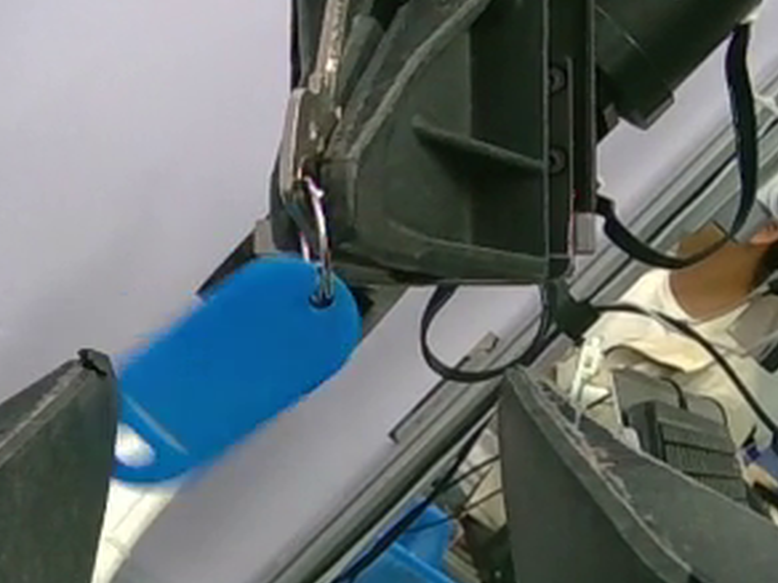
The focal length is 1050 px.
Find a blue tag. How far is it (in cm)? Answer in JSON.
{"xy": [235, 368], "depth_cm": 15.2}
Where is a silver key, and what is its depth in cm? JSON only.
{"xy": [329, 54], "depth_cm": 18.6}
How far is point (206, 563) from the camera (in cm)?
84.4
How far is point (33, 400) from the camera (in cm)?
12.6
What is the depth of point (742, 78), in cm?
34.3
